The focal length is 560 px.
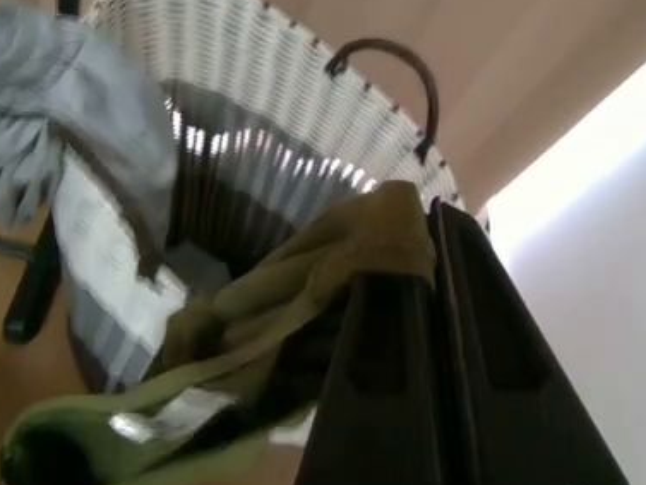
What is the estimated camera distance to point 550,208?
3.041 ft

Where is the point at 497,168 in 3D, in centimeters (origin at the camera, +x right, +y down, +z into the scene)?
(33.4, -14.0, 103.6)

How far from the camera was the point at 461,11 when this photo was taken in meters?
0.798

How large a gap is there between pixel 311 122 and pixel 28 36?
0.328 m

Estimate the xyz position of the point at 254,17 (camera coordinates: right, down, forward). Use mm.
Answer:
(-72, -239, 605)

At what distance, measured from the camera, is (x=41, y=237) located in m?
0.796

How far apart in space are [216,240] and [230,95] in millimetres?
240

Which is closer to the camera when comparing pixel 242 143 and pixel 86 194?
pixel 86 194

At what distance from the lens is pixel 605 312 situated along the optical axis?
2.600 feet

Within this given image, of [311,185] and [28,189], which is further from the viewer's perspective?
[311,185]

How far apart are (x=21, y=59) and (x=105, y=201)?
10.3 cm

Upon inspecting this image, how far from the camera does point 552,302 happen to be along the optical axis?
896 millimetres

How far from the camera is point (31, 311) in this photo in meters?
0.749

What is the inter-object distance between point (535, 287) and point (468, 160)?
0.879ft

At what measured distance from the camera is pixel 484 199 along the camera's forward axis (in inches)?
44.01

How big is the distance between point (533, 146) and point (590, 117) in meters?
0.112

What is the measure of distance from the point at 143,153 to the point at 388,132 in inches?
9.99

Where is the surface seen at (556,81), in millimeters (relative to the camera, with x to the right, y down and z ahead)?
(369, -255, 847)

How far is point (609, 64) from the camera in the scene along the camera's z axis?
2.581 ft

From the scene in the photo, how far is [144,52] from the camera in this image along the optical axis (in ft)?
2.116

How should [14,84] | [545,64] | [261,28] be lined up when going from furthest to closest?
[545,64], [261,28], [14,84]

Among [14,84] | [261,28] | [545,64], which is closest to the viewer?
[14,84]

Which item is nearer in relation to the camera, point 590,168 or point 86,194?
point 86,194
